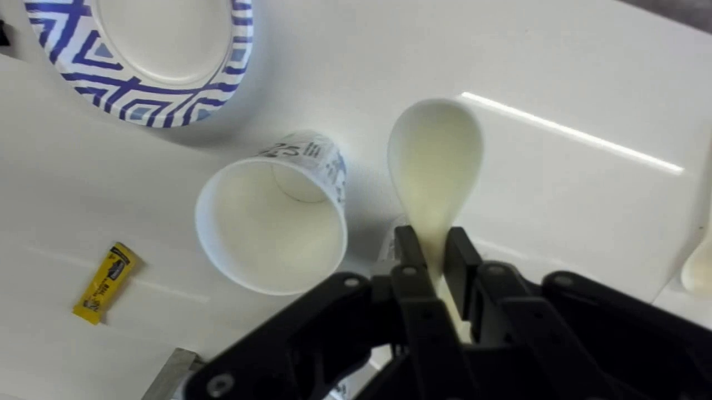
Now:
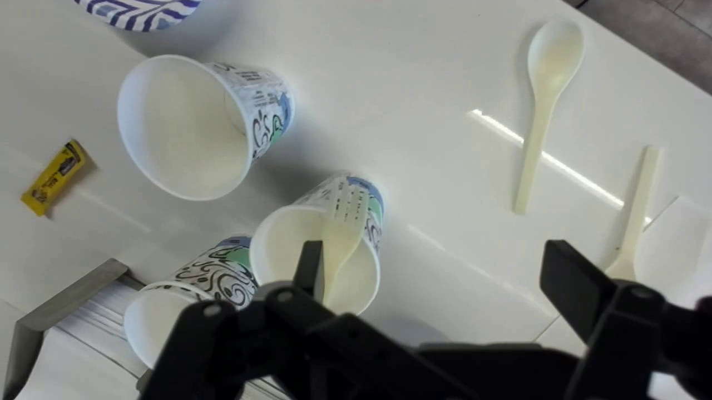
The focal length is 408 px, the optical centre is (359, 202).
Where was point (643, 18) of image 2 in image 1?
out of view
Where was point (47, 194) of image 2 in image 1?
[100, 301]
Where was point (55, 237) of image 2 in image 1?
[114, 340]
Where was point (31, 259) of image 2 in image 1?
[93, 367]
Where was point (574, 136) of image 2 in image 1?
[642, 128]
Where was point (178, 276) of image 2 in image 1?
hidden
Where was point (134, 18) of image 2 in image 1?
[172, 114]
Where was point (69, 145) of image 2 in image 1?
[114, 249]
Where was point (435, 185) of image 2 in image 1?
[504, 205]
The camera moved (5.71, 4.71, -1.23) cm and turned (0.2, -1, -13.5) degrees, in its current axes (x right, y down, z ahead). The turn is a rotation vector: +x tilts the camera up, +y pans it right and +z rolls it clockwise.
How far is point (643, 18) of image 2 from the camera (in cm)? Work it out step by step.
Match in image 1: out of view, so can't triangulate
Estimated depth: about 95.1 cm
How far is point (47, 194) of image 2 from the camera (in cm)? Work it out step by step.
Match in image 1: (100, 301)
Lens distortion: small
With the camera's turn undone = (100, 301) rotated by (-0.2, 1, 13.5) degrees = (94, 240)
Disparity in x = 94 - 47 = 47 px
Pixels from centre = 94 - 359 = -265 px
Depth = (focal length * move right - pixels from centre * move ahead) / disparity = (408 * 5.71 - (-265) * (-1.23)) / 47 = (2329.68 - 325.95) / 47 = 2003.73 / 47 = 42.6 cm
